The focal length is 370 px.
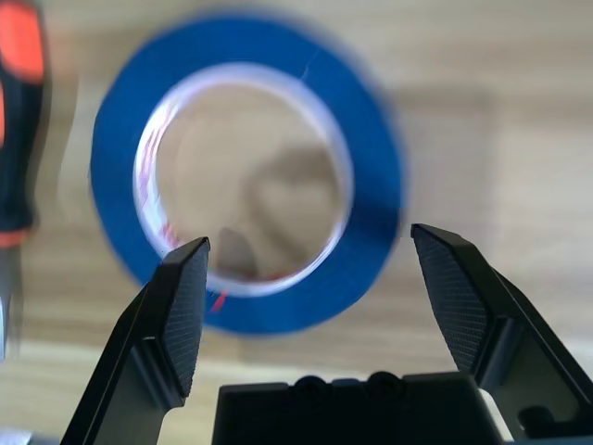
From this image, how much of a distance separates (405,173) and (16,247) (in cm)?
18.3

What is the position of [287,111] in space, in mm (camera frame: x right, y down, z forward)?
(-2, -43, 143)

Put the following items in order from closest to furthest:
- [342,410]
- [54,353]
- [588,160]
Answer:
1. [342,410]
2. [588,160]
3. [54,353]

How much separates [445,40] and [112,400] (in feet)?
0.482

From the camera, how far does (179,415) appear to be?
0.184 meters

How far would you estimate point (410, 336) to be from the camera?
0.494 feet

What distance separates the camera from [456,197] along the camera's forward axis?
0.454 ft

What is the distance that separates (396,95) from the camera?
136 mm

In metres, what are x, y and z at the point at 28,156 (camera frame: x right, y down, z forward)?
(-0.120, -0.030, 0.164)

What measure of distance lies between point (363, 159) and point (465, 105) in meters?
0.041

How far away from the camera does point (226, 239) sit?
6.17 inches

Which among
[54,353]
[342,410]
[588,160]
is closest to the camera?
[342,410]

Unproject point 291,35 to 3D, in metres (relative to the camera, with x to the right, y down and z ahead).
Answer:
(0.000, -0.070, 0.137)

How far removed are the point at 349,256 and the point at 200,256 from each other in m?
0.059

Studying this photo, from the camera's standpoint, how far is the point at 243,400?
63 mm

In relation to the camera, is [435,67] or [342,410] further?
[435,67]

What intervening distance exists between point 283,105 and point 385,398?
0.368 ft

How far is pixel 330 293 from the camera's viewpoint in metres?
0.149

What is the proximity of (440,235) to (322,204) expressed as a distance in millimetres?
50

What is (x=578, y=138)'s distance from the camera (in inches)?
5.05

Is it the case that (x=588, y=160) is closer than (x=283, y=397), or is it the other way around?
(x=283, y=397)

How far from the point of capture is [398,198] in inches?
5.46

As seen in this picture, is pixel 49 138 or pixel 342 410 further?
pixel 49 138
